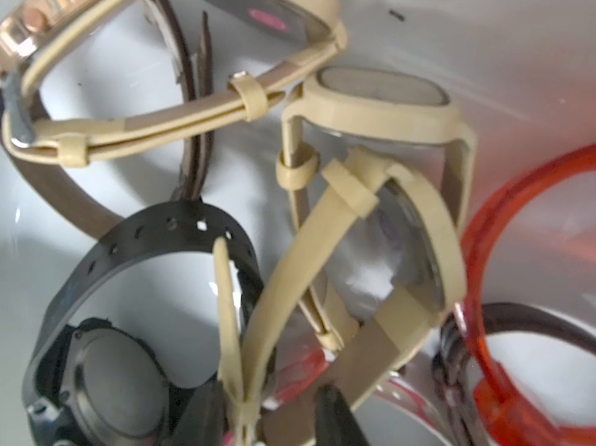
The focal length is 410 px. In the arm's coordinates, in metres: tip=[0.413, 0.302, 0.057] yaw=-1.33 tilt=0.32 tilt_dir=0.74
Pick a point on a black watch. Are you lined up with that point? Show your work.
Black watch: at (101, 393)
Where the gripper would land: (267, 406)
Gap right in the picture ~ -0.048 m
Gap up in the picture ~ -0.010 m, after correcting for the viewing angle (in raw pixels, the point is above the landing spot)
Picture right, in the arm's axes = (cos(yaw), sin(yaw)) = (cos(-1.33), sin(-1.33)) = (0.238, -0.971)
Picture up, in the arm's axes = (-sin(yaw), cos(yaw)) = (0.971, 0.238)
Move = gap right * picture right + gap up * picture up = -0.048 * (0.238, -0.971) + (-0.010) * (0.971, 0.238) = (-0.021, 0.044) m
New position = tip + move = (0.413, 0.302) + (-0.021, 0.044) = (0.392, 0.346) m
Distance to move = sqrt((-0.021)**2 + 0.044**2) = 0.049 m
Lined up (within 0.02 m)? 0.049 >= 0.02, so no
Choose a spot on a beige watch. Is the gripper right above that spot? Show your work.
Beige watch: at (432, 247)
Where the gripper would land: (267, 406)
Gap right in the picture ~ 0.035 m
Gap up in the picture ~ 0.036 m
Picture right, in the arm's axes = (cos(yaw), sin(yaw)) = (cos(-1.33), sin(-1.33)) = (0.238, -0.971)
Picture up, in the arm's axes = (-sin(yaw), cos(yaw)) = (0.971, 0.238)
Move = gap right * picture right + gap up * picture up = 0.035 * (0.238, -0.971) + 0.036 * (0.971, 0.238) = (0.043, -0.025) m
New position = tip + move = (0.413, 0.302) + (0.043, -0.025) = (0.456, 0.277) m
Distance to move = sqrt(0.043**2 + (-0.025)**2) = 0.050 m
Lined up (within 0.02 m)? 0.050 >= 0.02, so no
